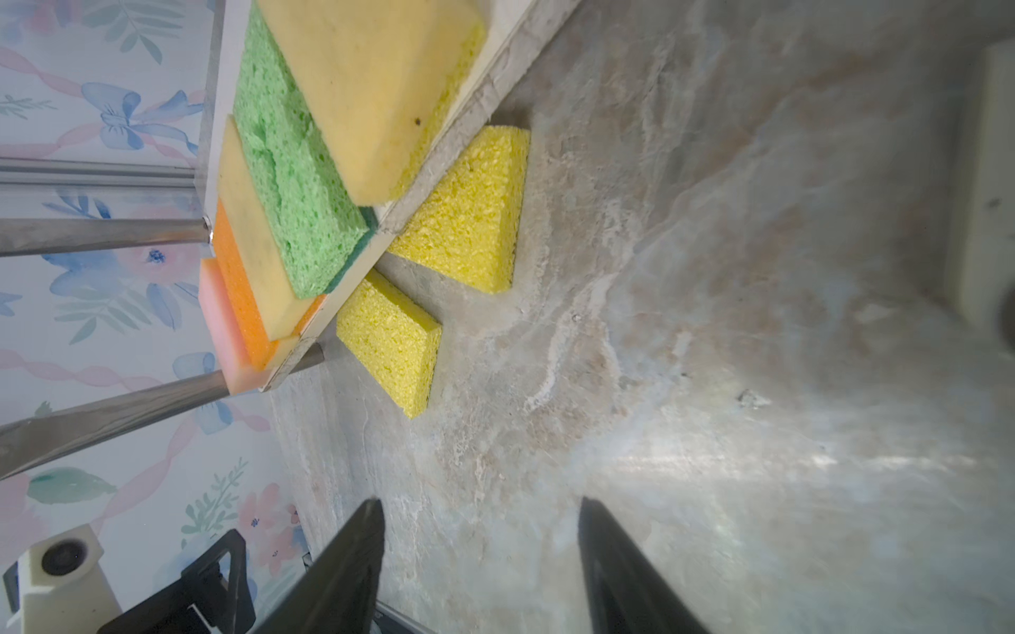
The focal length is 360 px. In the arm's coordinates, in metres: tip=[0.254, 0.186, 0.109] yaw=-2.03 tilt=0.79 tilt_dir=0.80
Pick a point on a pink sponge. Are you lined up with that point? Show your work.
Pink sponge: pixel (245, 379)
Spot straight below the gripper: (635, 395)
Error right in the image ≈ -0.307 m
Error up in the image ≈ -0.058 m (measured in the arm's xy plane; from this camera angle, the point appears above the landing spot)
Image right, in the arm's axes = (cos(yaw), sin(yaw)) = (cos(-2.03), sin(-2.03)) = (-0.443, -0.896)
Image up, in the arm's axes = (-sin(yaw), cos(yaw)) = (0.896, -0.443)
Move = error right × image right + error up × image up = -0.307 × (-0.443, -0.896) + (-0.058) × (0.896, -0.443) = (0.084, 0.301) m
New position = tip + move = (0.254, 0.186) + (0.084, 0.301) = (0.338, 0.487) m
Length of the move = √(0.084² + 0.301²) = 0.313 m
Lined up (within 0.02 m)? 0.313 ≥ 0.02, so no
